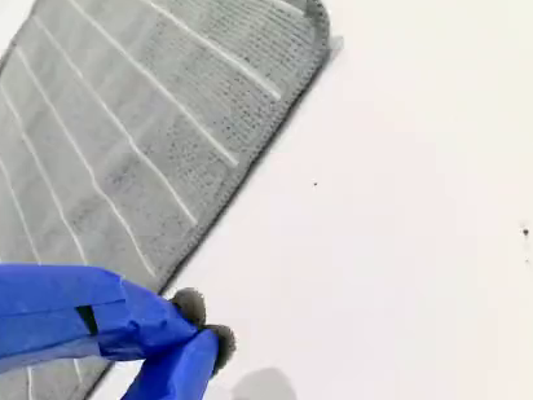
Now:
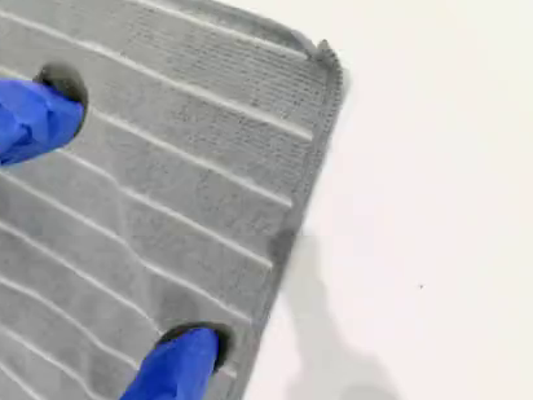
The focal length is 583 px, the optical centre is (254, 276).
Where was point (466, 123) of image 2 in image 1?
[403, 14]
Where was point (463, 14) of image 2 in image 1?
out of view
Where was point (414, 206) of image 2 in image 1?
[332, 102]
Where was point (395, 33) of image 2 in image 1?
out of view
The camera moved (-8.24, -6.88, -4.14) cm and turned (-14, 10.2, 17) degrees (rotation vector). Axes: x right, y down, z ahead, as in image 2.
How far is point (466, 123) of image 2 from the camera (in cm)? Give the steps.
In image 1: (403, 14)
Lens distortion: small
Corrected for the turn = (403, 14) rotated by (14, -10.2, -17) degrees = (195, -197)
Parallax in y = -197 - 123 = -320 px
Pixels from centre = -197 - 276 = -473 px
Depth = (focal length · move down - pixels from centre · move ahead) / parallax = (583 · (-6.88) - (-473) · (-4.14)) / (-320) = (-4011.04 - 1958.22) / (-320) = -5969.26 / (-320) = 18.7 cm
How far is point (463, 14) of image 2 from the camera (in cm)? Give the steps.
In image 1: out of view, so can't triangulate
Depth by eye ≈ 18.7 cm
